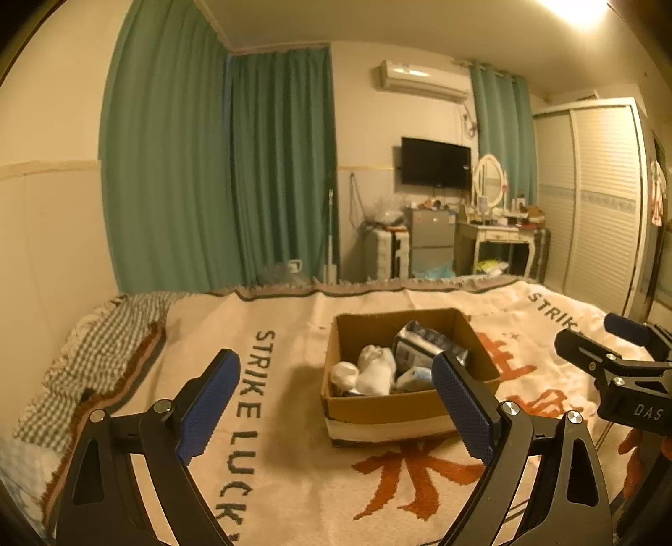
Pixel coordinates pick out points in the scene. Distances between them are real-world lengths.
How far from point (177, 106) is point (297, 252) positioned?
61.98 inches

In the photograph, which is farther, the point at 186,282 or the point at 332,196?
the point at 332,196

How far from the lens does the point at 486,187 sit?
81.37 inches

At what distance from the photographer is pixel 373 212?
2.177 m

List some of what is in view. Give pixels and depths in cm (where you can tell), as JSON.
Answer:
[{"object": "checked sheet", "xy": [101, 336]}, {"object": "small light-blue packet", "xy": [413, 376], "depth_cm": 29.5}, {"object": "brown cardboard box", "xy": [378, 409], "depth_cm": 25.4}, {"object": "dark tissue pack", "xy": [424, 344], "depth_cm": 35.3}, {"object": "cream blanket", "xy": [273, 327], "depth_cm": 55.8}]

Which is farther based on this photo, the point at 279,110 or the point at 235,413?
the point at 279,110

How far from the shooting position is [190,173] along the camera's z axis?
1.265 meters

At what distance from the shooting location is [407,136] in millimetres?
1965

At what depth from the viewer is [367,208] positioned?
2170 millimetres

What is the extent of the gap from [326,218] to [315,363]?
1.922 metres

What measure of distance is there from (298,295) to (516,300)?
23.86 inches

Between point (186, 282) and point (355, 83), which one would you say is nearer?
point (186, 282)

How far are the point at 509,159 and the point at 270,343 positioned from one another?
9.116ft

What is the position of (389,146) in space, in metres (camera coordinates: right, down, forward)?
(0.496, -1.183, 1.997)

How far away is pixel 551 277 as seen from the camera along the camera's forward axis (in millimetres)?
1946

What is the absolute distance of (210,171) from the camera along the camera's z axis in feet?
5.089

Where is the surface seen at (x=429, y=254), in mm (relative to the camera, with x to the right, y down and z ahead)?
(758, -218, 1933)

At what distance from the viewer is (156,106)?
2.577 ft
